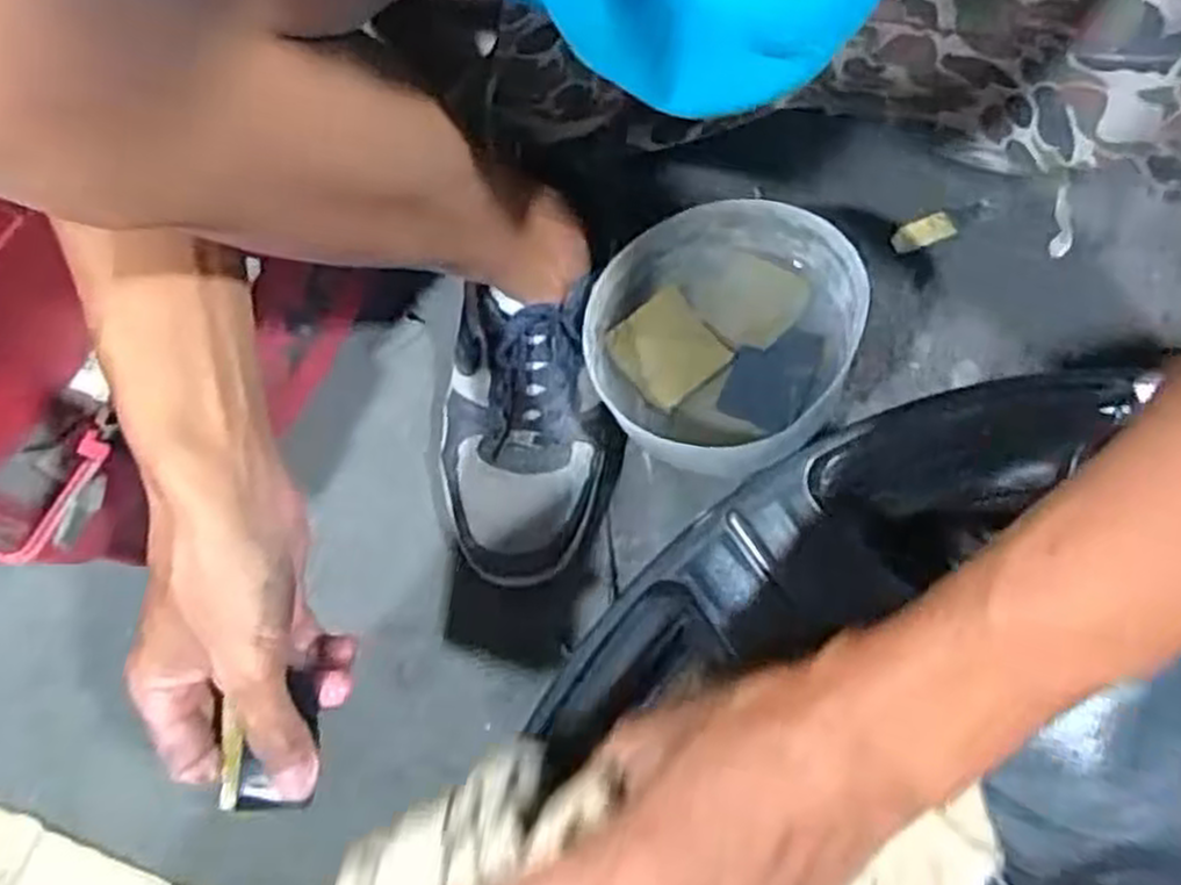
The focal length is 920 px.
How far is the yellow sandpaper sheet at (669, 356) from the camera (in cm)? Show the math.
Edges: (633, 310), (703, 389)
Real span ≈ 6.7 cm
Span in the image = sqrt((703 - 633)^2 + (389 - 310)^2) = 106 px
Distance from the camera = focal length * real span / span in the image = 920 * 6.7 / 106 = 58.2 cm
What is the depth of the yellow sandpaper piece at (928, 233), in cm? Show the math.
Edges: (891, 244), (955, 221)
Real span ≈ 5.0 cm
Span in the image = sqrt((955 - 891)^2 + (244 - 221)^2) = 68 px
Distance from the camera = focal length * real span / span in the image = 920 * 5.0 / 68 = 67.6 cm
